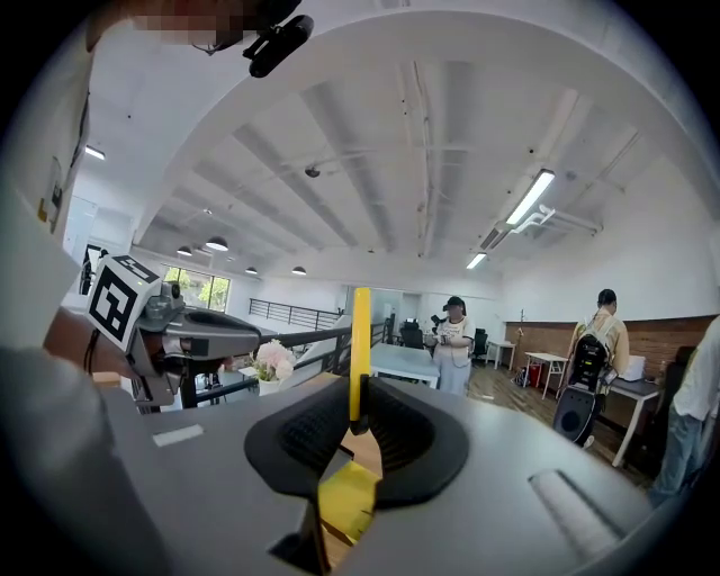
The range from the camera to point 424,232 is 4.01 metres.
Point 410,191 sits 2.88 metres from the camera.
Judging by eye, point 394,187 is 2.86 metres from the camera.
The image puts point 483,281 at a depth of 4.97 metres.
In camera coordinates, point 393,228 has a depth of 4.47 metres.
The vector from point 224,170 to point 444,221 has a length of 4.95 metres.
The image puts point 444,221 at a depth of 3.51 metres.
Point 224,170 sits 2.53 metres from the camera.
